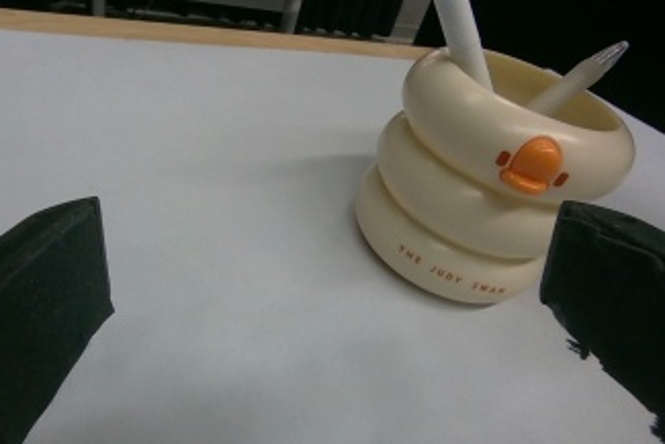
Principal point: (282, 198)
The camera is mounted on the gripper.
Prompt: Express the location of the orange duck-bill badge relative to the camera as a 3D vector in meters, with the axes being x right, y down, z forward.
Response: (0.091, -0.013, 0.163)

